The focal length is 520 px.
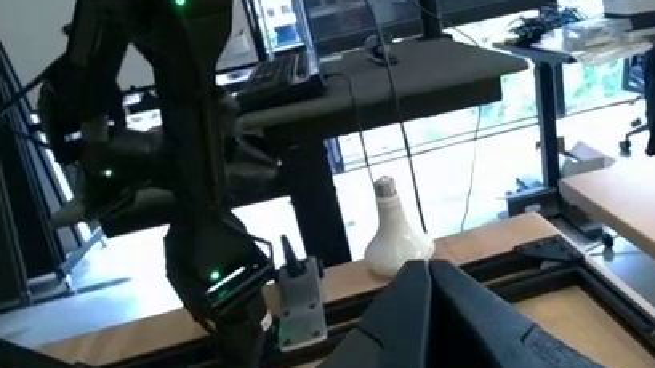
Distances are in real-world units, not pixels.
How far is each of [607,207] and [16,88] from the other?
2.648m

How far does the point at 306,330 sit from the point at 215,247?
0.137 m

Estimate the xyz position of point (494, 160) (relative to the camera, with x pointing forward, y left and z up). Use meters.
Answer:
(3.014, -0.997, 0.138)

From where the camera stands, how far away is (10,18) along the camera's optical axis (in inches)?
97.85

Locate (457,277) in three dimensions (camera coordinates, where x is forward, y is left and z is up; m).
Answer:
(0.093, -0.024, -0.017)

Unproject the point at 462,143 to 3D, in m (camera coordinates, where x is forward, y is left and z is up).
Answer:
(3.387, -0.900, 0.270)

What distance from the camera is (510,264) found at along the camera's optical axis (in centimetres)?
59.6

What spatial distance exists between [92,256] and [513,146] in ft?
8.427

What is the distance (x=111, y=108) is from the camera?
57.8cm

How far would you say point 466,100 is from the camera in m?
0.818

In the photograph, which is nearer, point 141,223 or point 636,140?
point 141,223

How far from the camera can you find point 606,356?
0.446m

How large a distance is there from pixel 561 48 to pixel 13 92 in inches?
95.87

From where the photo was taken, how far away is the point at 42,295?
9.064 feet

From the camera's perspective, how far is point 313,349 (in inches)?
21.63

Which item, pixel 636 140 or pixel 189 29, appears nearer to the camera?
pixel 189 29

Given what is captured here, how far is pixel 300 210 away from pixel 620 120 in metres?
2.787

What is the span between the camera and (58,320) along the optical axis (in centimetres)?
249.2

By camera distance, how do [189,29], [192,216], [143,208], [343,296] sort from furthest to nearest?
[143,208]
[343,296]
[192,216]
[189,29]

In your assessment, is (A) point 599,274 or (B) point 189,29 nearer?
(B) point 189,29

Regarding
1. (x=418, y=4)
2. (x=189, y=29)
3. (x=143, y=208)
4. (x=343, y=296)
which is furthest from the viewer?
(x=418, y=4)

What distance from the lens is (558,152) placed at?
7.637ft

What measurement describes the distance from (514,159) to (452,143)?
542mm
